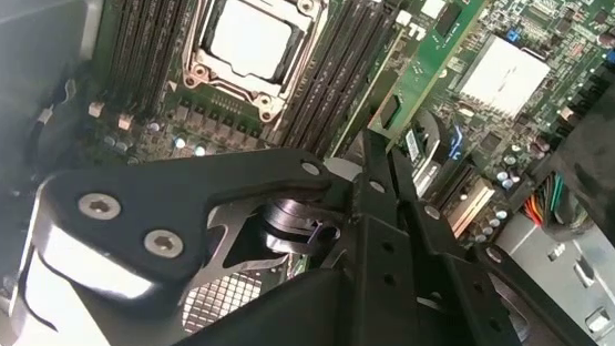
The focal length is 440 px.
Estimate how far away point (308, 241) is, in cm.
11.6
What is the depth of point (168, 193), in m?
0.084
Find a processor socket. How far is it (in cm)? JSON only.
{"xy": [256, 29], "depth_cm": 27.4}
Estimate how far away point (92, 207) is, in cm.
7.3
